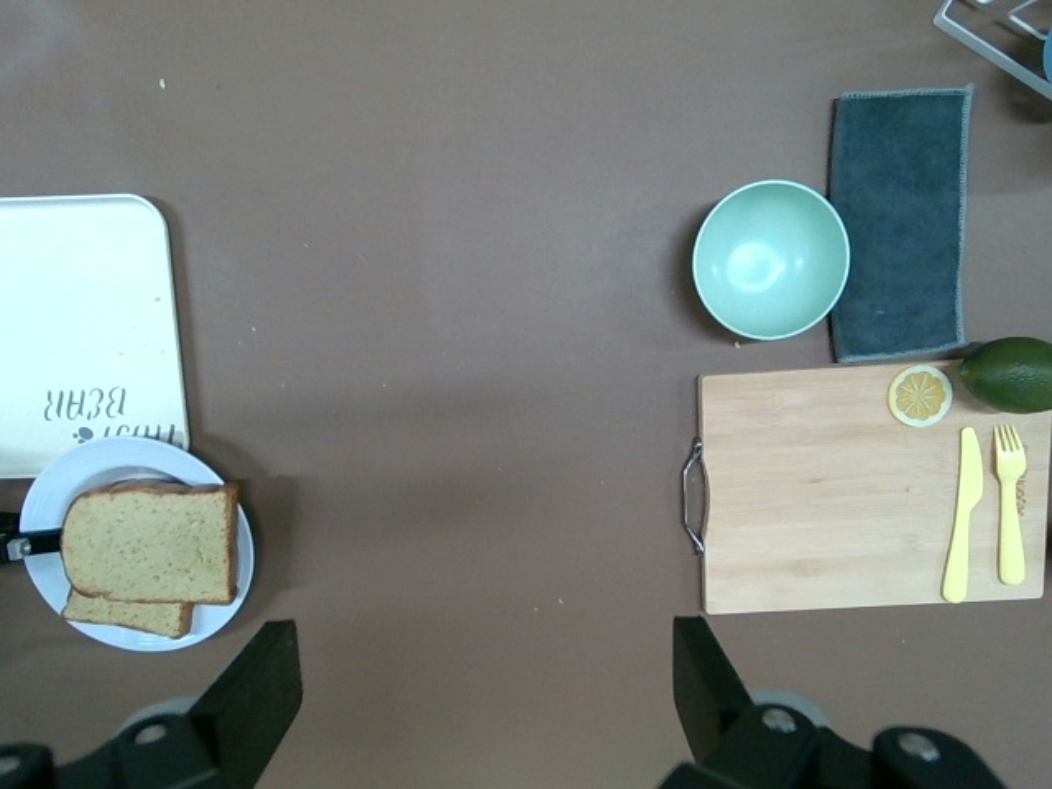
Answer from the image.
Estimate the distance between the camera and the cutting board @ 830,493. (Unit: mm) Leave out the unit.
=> 606
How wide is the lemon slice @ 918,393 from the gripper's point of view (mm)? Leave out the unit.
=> 58
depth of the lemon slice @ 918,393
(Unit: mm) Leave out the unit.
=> 589
